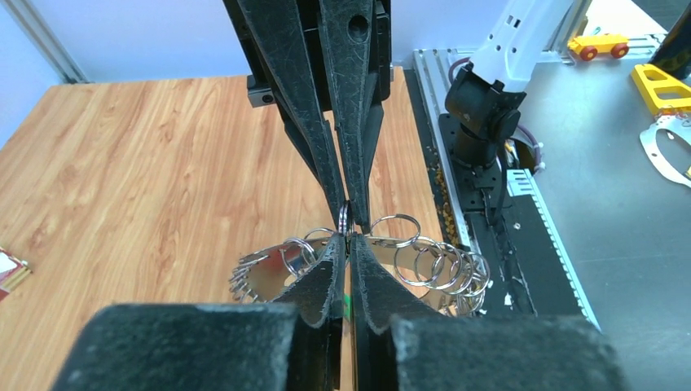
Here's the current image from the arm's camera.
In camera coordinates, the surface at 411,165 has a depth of 544 mm.
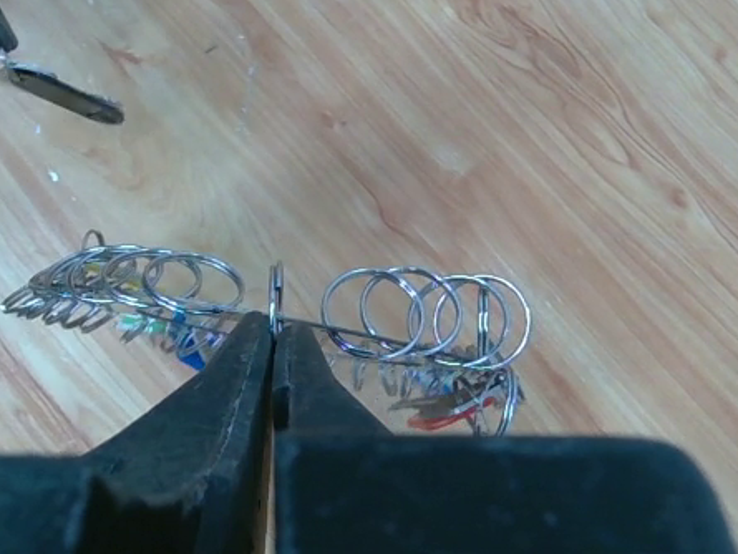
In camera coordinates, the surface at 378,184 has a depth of 360 mm.
